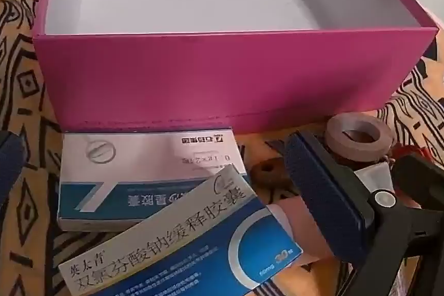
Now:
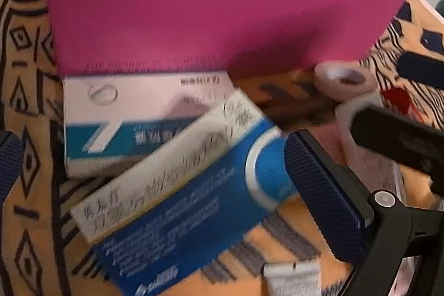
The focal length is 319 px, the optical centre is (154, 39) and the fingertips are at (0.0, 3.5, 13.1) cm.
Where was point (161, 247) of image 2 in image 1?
out of view
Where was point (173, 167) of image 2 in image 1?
[157, 239]
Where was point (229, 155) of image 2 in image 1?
[214, 231]
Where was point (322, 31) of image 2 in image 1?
[338, 86]
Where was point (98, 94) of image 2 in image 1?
[95, 152]
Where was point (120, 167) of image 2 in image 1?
[113, 227]
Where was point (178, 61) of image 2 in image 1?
[181, 120]
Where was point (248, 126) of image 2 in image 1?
[237, 203]
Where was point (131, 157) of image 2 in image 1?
[122, 220]
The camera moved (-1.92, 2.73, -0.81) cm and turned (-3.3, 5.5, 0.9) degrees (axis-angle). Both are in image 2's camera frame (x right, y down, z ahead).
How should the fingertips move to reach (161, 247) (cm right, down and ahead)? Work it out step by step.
Match in image 1: out of view, so can't triangulate
Depth by eye ≈ 12.4 cm
Right of the camera ≈ 0.3 cm
Down from the camera ≈ 9.6 cm
From the fingertips = (right, down, depth) - fingertips = (0.3, 9.6, 12.4) - (0.0, 3.5, 13.1) = (0.3, 6.1, -0.7) cm
Between the fingers? no
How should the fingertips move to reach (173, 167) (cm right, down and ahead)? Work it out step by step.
Match in image 1: (157, 239)
Lens distortion: too large to triangulate
Depth by eye ≈ 14.7 cm
Right of the camera ≈ 1.0 cm
Down from the camera ≈ 6.3 cm
From the fingertips = (right, down, depth) - fingertips = (1.0, 6.3, 14.7) - (0.0, 3.5, 13.1) = (1.0, 2.8, 1.6) cm
Between the fingers? no
